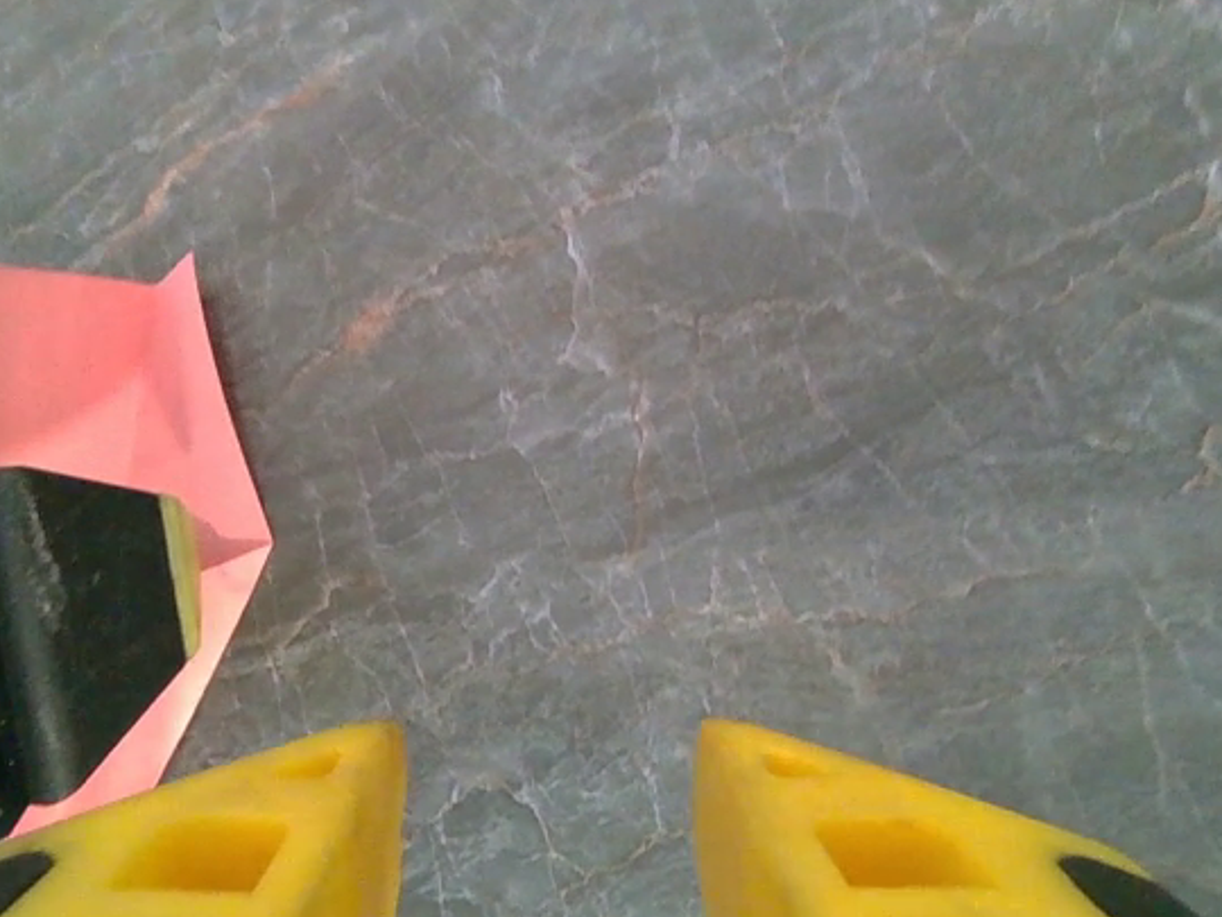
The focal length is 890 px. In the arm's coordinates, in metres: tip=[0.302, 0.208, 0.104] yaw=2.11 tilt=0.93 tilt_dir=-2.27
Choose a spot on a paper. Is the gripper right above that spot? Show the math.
Paper: pixel (69, 372)
Spot straight below the gripper: (734, 787)
Error right in the image ≈ -0.182 m
Error up in the image ≈ 0.114 m
Image right, in the arm's axes = (cos(yaw), sin(yaw)) = (cos(2.11), sin(2.11)) = (-0.513, 0.858)
Image up, in the arm's axes = (-sin(yaw), cos(yaw)) = (-0.858, -0.513)
Move = error right × image right + error up × image up = -0.182 × (-0.513, 0.858) + 0.114 × (-0.858, -0.513) = (-0.004, -0.215) m
Goal = tip + move = (0.302, 0.208) + (-0.004, -0.215) = (0.298, -0.007) m
Distance to move = √((-0.004)² + (-0.215)²) = 0.215 m
Lined up (within 0.02 m)? 0.215 ≥ 0.02, so no
